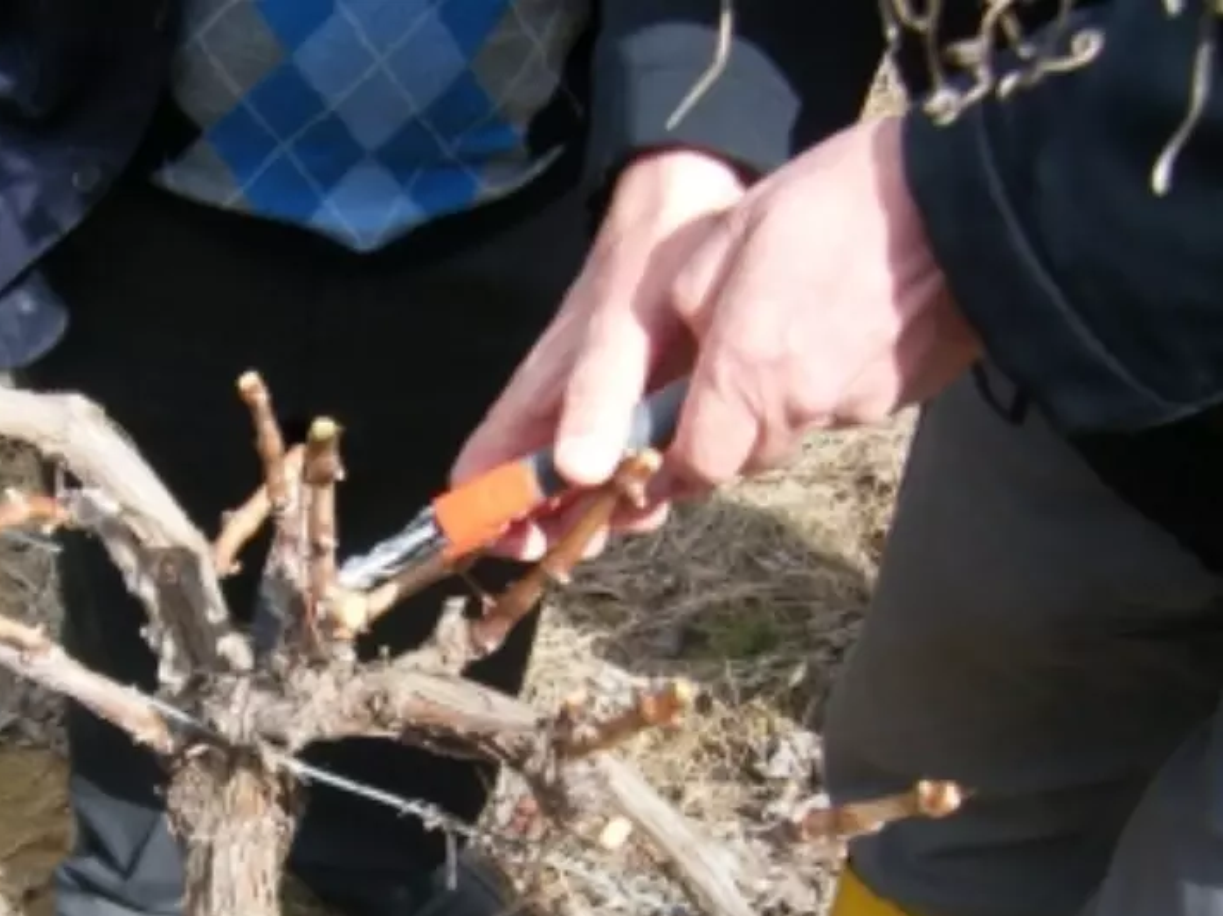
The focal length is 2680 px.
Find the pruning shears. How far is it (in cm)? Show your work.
Pixel: (501, 499)
Opposite edges: (344, 582), (683, 404)
Span in the image = √((683 − 344)² + (582 − 404)²) = 383 px
Physical span ≈ 19.8 cm
Distance = focal length × physical span ÷ span in the image = 2680 × 19.8 ÷ 383 = 138.5 cm
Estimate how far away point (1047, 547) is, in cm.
157.6
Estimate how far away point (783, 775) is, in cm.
237.1
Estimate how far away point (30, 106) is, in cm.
166.1
